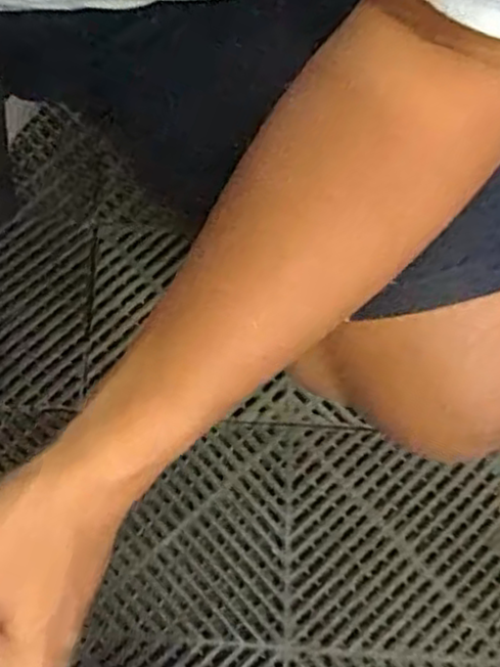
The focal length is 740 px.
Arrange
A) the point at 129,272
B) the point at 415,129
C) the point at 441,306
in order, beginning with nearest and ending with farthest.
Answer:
the point at 415,129
the point at 441,306
the point at 129,272

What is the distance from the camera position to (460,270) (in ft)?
1.164

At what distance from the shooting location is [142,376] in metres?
0.312

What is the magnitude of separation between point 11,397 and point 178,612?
0.834 ft

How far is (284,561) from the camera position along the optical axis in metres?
0.685

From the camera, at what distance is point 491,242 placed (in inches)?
14.13

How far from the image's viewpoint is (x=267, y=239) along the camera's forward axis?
0.309m

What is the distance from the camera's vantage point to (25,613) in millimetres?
291

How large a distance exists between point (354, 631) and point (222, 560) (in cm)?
13.0

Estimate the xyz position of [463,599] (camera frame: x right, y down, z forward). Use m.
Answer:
(0.186, 0.239, 0.691)

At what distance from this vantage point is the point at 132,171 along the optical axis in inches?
30.12

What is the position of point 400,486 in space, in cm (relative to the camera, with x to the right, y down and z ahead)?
(13.5, 14.3, 71.2)

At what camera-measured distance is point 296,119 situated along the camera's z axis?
0.322 m

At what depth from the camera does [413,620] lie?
680mm

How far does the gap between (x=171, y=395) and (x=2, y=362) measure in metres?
0.449

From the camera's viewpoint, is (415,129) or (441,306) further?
(441,306)

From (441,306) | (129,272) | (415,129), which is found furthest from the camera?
(129,272)

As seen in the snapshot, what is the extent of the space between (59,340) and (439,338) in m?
0.456

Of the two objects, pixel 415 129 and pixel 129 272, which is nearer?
pixel 415 129

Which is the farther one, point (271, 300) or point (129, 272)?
point (129, 272)

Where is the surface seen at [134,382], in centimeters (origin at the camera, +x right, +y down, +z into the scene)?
(-5.0, 2.1, 31.2)

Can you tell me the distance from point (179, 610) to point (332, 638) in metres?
0.138

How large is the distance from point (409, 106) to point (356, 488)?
475mm
